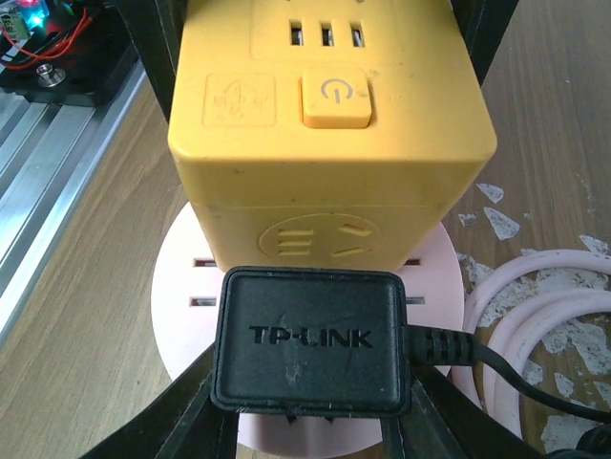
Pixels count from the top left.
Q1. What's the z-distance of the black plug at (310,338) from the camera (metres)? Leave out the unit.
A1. 0.067

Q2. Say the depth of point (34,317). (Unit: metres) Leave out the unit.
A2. 0.155

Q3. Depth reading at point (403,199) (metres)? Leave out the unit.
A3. 0.075

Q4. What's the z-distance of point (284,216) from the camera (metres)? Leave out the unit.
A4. 0.079

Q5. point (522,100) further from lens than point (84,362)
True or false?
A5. True

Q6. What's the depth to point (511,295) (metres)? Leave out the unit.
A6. 0.150

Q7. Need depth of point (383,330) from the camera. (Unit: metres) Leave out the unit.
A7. 0.067

